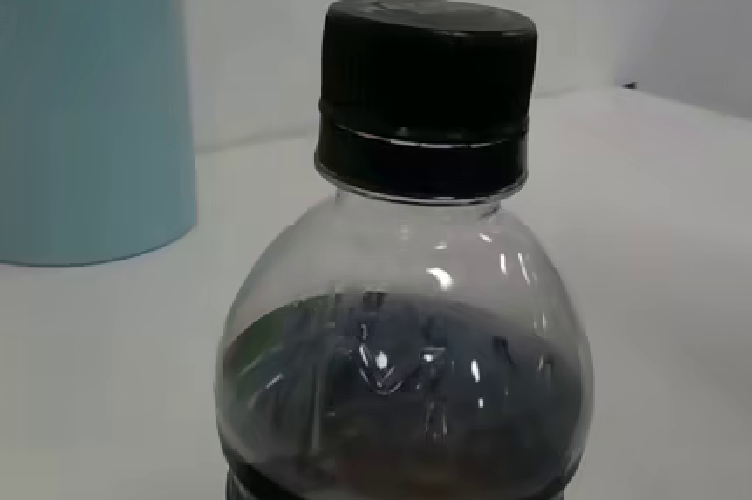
### closest to cam between the light blue bin at pixel [95, 89] and the black cap at pixel [396, 98]?
black cap

### how wide is the black cap at pixel [396, 98], more than 50 millimeters? Yes or no?
no

### distance from the light blue bin at pixel [95, 89] to the black cap at pixel [396, 98] (mm)? Number only.
332

### Work out how far the bottle at pixel [402, 415] is from the camera's viewpoint. Report lengths in mm. Number only.
99

